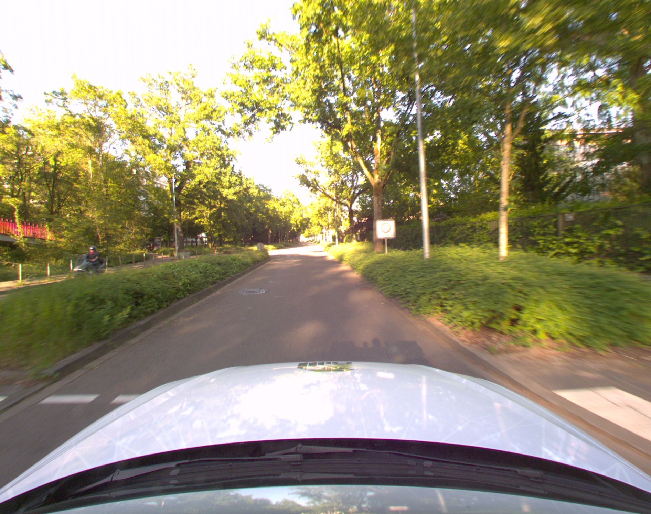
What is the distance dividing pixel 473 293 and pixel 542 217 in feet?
25.5

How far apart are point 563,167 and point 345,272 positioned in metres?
17.6

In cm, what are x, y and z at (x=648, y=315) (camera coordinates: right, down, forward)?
(397, 70, 422)

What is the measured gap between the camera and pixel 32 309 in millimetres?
4231

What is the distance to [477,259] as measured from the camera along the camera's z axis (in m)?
6.03

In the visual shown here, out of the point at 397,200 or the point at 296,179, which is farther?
the point at 397,200

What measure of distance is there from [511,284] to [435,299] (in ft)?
5.00

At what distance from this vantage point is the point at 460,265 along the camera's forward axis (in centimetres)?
606

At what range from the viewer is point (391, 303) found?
7.93m

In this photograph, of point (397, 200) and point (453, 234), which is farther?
point (397, 200)

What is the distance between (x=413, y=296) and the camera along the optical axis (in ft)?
21.4

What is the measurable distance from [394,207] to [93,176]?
95.9ft

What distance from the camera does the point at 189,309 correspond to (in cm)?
760

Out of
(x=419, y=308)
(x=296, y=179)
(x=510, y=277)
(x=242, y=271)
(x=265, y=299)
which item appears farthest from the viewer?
(x=296, y=179)

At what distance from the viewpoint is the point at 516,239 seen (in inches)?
487

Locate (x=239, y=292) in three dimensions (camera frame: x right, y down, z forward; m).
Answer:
(-2.55, 1.04, 9.96)

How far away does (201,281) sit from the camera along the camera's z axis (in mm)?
9185

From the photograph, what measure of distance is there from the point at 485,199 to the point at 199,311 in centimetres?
1846

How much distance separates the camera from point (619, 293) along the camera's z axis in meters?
4.50

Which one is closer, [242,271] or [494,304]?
[494,304]

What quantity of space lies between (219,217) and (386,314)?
160ft

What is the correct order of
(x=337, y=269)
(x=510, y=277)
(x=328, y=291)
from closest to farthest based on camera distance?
(x=510, y=277) < (x=328, y=291) < (x=337, y=269)

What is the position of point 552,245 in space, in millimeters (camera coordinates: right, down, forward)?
(6888, -341, 10286)
